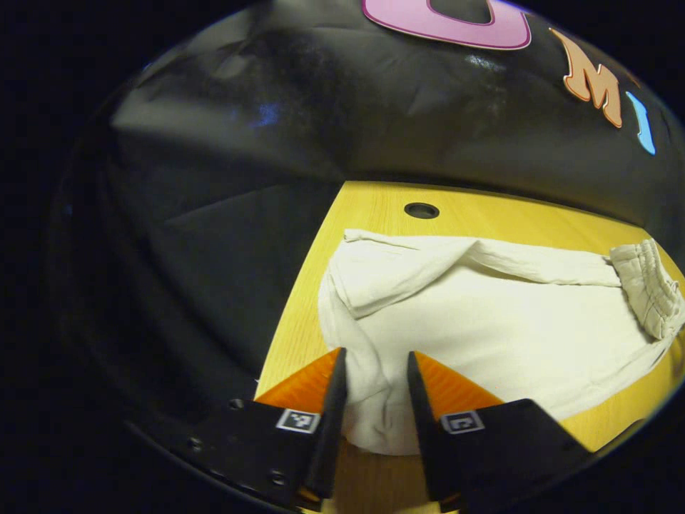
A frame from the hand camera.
point (339, 369) or point (454, 126) nearer camera	Point (339, 369)
point (222, 392) depth from viewpoint	38.1 centimeters
point (379, 271) / point (380, 373) distance	9.4 centimeters
point (541, 384) to point (556, 177) dist	50.3 centimeters
